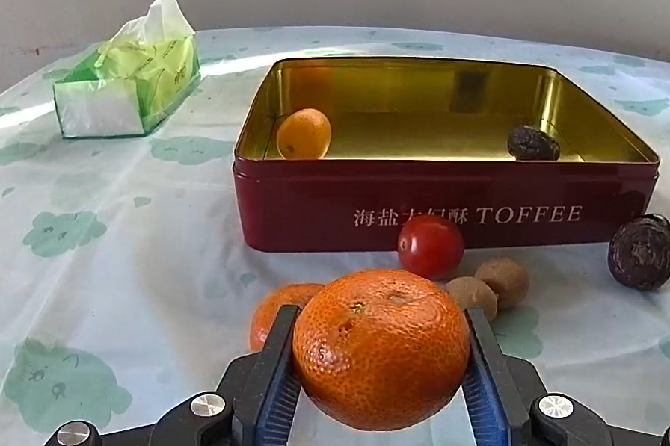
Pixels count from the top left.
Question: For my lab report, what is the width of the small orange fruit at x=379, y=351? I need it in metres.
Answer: About 0.039 m across.

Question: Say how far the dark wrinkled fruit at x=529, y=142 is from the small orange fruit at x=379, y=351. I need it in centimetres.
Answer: I get 23.9 cm.

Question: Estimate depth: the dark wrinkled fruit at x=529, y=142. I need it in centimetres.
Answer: Roughly 29.5 cm.

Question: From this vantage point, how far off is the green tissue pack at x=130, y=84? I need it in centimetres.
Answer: Its depth is about 32.0 cm.

